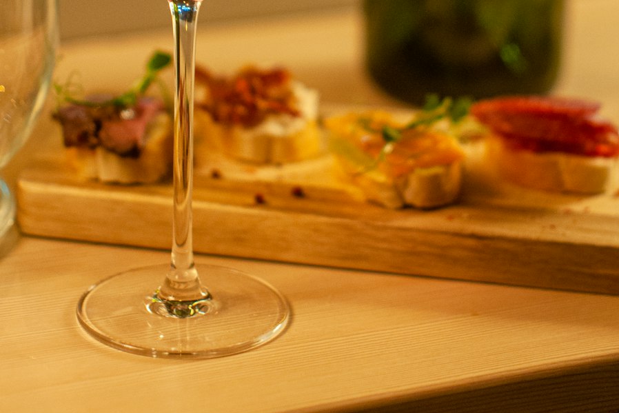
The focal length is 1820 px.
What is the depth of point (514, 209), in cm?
65.8
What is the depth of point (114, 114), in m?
0.667
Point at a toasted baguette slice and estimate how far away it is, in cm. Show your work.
Location: (539, 167)
Opposite edges: (465, 154), (609, 178)
Size in the image = sqrt((609 - 465)^2 + (178 - 154)^2) = 146 px
True size: about 5.4 cm
Distance = focal length * true size / size in the image = 1820 * 5.4 / 146 = 67.3 cm
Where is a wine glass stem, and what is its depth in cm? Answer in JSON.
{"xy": [183, 150], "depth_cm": 59.9}
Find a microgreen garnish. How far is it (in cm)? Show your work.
Location: (125, 96)
Opposite edges: (58, 103), (171, 60)
Size in the image = sqrt((171 - 58)^2 + (103 - 60)^2) = 121 px
True size: about 4.6 cm
Distance = focal length * true size / size in the image = 1820 * 4.6 / 121 = 69.2 cm
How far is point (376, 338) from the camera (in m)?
0.599
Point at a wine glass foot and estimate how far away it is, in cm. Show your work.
Location: (189, 323)
Opposite edges: (77, 314), (289, 314)
Size in the image = 289 - 77 = 212 px
True size: about 7.1 cm
Distance = focal length * true size / size in the image = 1820 * 7.1 / 212 = 61.0 cm
